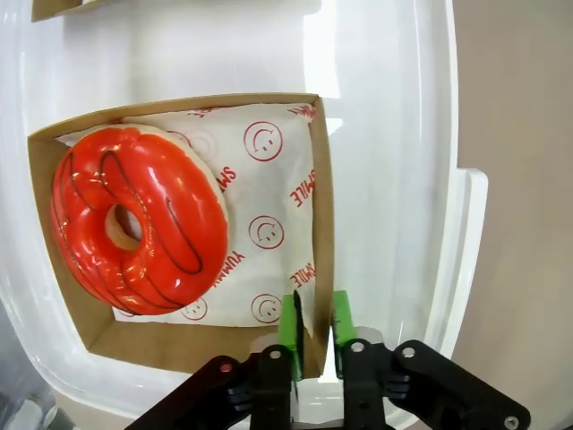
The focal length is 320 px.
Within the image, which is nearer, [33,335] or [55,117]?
[55,117]

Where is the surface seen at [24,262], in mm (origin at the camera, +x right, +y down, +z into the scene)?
(-186, 30, 176)

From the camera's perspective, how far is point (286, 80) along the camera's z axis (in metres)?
0.134

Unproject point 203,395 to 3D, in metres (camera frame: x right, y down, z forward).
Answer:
(-0.025, 0.054, 0.087)

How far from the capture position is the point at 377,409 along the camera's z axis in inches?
2.98

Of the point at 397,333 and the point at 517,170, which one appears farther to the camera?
the point at 397,333

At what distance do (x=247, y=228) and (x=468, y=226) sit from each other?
0.335 feet

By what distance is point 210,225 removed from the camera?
0.409 ft

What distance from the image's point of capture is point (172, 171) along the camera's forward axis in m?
0.116

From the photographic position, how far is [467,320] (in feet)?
0.569

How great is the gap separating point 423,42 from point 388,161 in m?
0.058

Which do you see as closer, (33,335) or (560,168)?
(560,168)

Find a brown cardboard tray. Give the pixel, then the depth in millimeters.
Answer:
[320, 216], 136 millimeters

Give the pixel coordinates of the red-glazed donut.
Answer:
(135, 219)

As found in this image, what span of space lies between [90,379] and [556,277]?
34.8cm

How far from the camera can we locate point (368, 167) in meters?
0.144

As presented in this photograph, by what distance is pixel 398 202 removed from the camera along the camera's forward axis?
14.8 centimetres

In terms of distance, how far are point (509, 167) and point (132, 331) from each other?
9.20 inches

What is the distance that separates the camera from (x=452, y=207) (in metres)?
0.126
